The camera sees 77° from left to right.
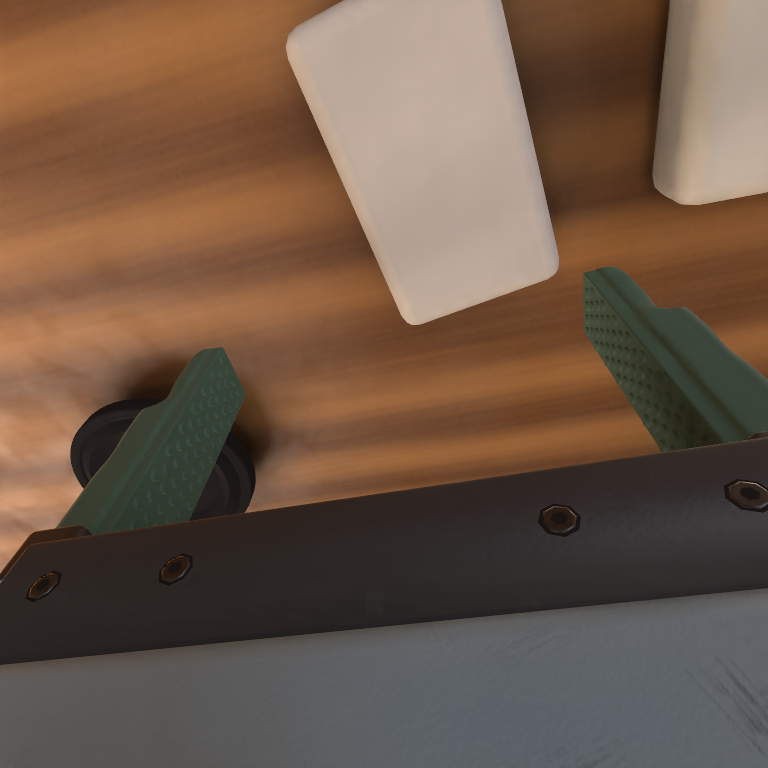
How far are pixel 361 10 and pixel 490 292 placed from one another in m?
0.091

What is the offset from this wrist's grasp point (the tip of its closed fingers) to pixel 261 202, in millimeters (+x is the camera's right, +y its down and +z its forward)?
(-54, -59, 44)

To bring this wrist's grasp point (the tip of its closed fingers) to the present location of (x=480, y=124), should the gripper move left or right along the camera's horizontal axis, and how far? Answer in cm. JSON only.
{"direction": "right", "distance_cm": 2.4}

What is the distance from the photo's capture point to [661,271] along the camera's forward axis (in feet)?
0.681

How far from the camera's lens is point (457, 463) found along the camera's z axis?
275mm

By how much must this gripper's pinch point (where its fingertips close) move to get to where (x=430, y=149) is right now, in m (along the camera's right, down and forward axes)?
(0.009, -0.057, -0.005)

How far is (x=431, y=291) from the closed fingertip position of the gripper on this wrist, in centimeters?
3.1

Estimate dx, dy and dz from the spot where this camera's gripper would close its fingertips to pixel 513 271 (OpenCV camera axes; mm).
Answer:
(40, -25, 16)

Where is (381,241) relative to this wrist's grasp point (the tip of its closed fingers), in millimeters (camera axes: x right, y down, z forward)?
(-6, -34, 12)

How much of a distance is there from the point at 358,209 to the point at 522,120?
5.6 cm

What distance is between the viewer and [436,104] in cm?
14.0

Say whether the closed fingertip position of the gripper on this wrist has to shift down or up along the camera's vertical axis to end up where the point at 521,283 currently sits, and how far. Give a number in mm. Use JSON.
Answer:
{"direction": "up", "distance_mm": 21}

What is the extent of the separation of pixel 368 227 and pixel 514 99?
0.186 feet

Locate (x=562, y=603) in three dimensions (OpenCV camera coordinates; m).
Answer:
(0.018, 0.022, 0.049)

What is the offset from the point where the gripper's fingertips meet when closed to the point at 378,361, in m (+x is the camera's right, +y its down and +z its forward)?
(-0.007, 0.003, 0.086)

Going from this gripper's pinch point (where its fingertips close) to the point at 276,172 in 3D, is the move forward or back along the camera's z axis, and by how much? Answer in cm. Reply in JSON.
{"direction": "forward", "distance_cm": 3.8}

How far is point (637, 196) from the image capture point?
191mm

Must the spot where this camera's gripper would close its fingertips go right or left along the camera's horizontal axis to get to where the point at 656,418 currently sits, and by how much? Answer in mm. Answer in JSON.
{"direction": "right", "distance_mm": 53}

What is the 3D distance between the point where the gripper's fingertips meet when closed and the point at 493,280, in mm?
44

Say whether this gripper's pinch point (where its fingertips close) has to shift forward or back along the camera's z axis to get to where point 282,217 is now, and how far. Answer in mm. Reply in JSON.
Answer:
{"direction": "forward", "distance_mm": 47}
